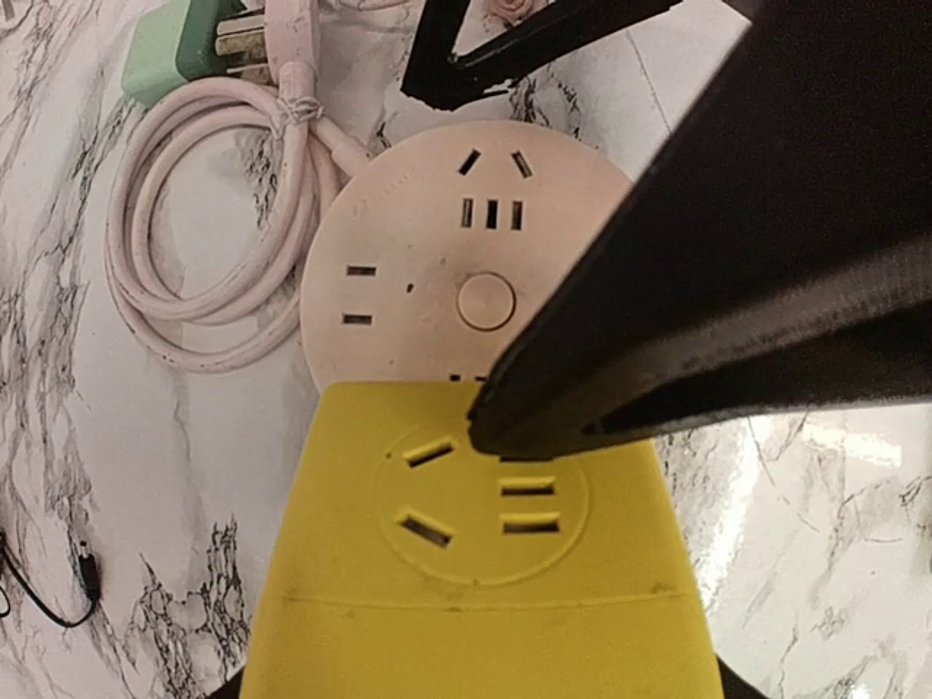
> Approaching the green plug adapter at (172, 54) to sweep it apart from the white adapter at (455, 233): come at it from the right or left, in camera terms?
right
> If a bug swapped left and right in a detector, which object would it wrongly call the right one, the white adapter at (455, 233) or the green plug adapter at (172, 54)?
the green plug adapter
